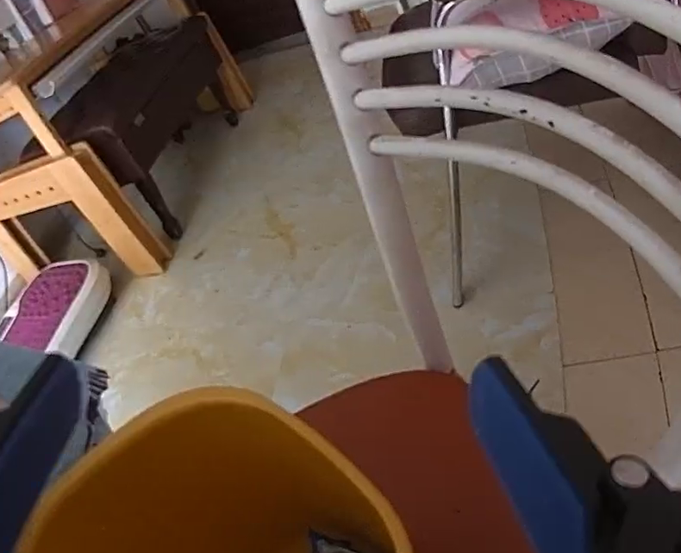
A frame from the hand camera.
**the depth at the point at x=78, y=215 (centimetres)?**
It's 181.1 centimetres away.

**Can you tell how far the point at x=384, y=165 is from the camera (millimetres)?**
391 millimetres or so.

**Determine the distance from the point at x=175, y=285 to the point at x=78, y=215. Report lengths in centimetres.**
Roughly 64.7 centimetres in a straight line.

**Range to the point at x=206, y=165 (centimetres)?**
I'd estimate 192.5 centimetres.

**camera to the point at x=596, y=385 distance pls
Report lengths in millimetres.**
I'd estimate 859 millimetres.

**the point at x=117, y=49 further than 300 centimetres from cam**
No.

